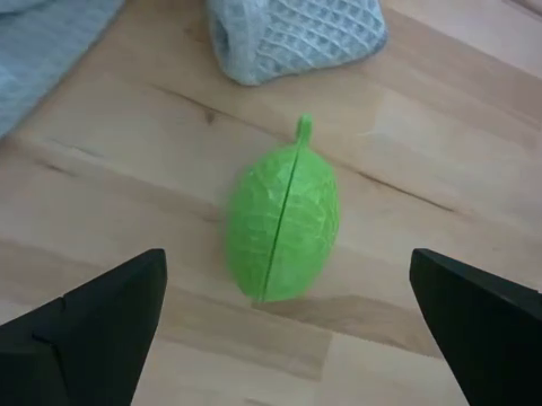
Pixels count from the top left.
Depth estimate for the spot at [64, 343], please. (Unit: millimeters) 60
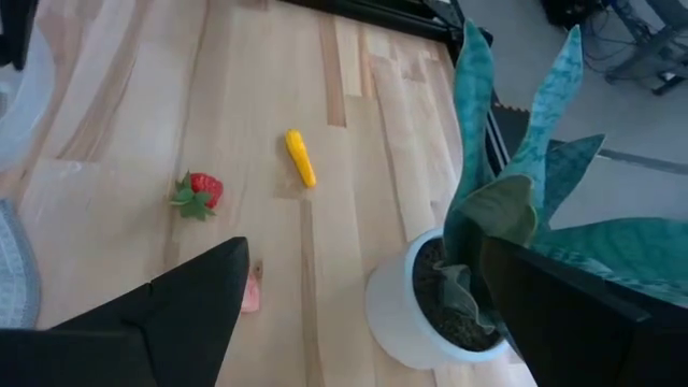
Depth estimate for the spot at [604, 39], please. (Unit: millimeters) 3008
